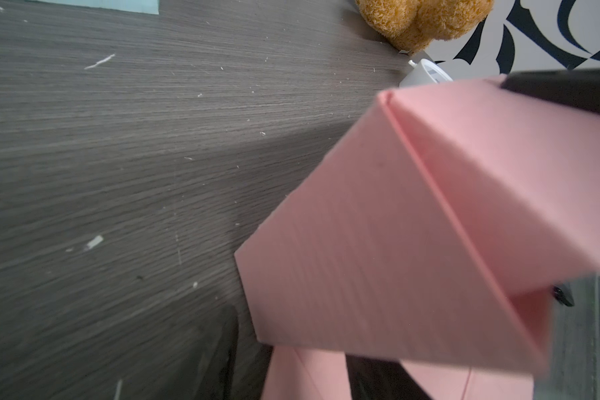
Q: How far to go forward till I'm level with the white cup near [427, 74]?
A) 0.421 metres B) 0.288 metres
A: B)
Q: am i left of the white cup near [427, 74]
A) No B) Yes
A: B)
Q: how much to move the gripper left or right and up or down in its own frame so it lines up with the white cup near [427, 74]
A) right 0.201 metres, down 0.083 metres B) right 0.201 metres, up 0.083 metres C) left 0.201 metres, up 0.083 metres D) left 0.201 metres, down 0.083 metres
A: B)
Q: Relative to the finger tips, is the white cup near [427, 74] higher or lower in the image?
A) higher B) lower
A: A)
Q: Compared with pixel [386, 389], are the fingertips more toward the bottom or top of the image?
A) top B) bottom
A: A)
